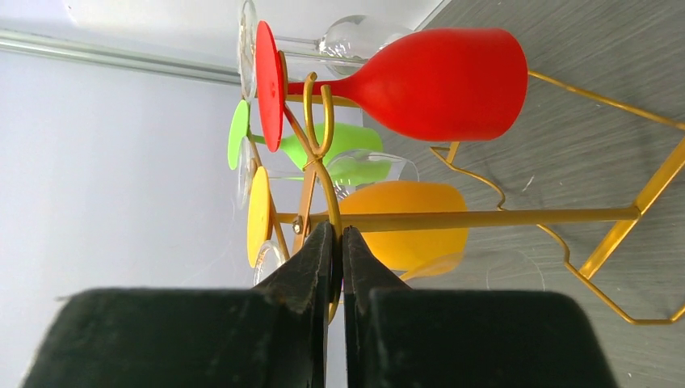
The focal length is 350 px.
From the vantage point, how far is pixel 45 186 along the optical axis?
63.8cm

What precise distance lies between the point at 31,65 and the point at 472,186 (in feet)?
2.75

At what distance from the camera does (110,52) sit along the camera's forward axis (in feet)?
2.34

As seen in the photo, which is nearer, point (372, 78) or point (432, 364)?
point (432, 364)

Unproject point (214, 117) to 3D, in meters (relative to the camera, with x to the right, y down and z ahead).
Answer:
(-0.295, -0.176, 0.789)

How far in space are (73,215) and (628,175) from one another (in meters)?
0.84

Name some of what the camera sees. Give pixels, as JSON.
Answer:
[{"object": "rack", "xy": [485, 216]}, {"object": "red glass", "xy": [441, 81]}]

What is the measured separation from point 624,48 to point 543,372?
1.427 feet

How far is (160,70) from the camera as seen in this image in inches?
29.39

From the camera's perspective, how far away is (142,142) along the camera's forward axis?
718mm

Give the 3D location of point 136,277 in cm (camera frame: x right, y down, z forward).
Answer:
(-40.2, 15.9, 67.0)

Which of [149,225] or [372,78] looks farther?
[149,225]

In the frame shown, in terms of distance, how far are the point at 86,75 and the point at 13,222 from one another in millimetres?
310

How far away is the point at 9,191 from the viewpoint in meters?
0.61

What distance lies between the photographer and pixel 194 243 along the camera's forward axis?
2.374ft

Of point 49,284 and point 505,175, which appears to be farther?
point 49,284

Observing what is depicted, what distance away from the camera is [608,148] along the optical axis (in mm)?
350

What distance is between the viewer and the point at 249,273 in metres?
0.76
